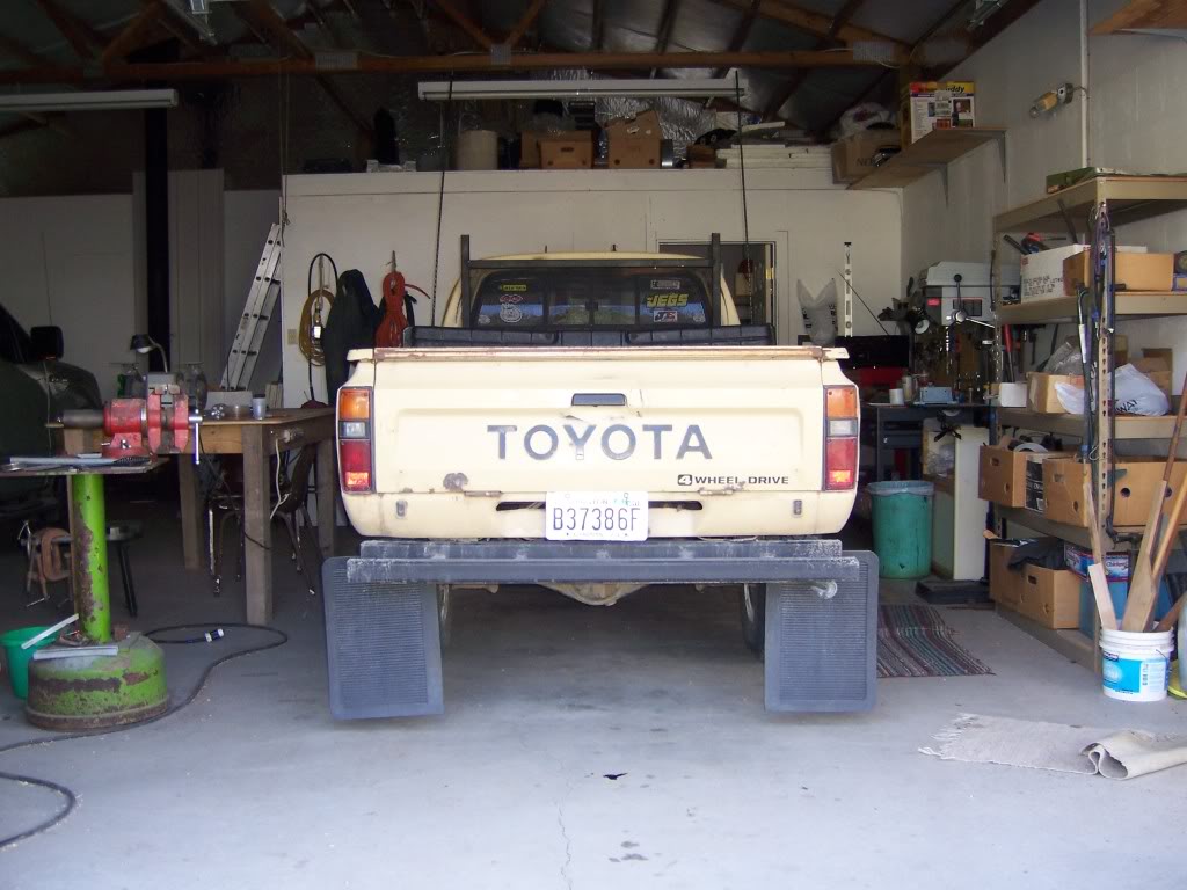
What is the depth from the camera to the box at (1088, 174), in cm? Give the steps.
Edge pixels: (1045, 193), (1120, 171)
Real size across the view ≈ 30.5 cm
Size in the image = √((1120 - 1045)² + (193 - 171)²) = 78 px
Focal length ≈ 1230 px
Distance from the camera = focal length · real size / size in the image = 1230 · 30.5 / 78 = 481.0 cm
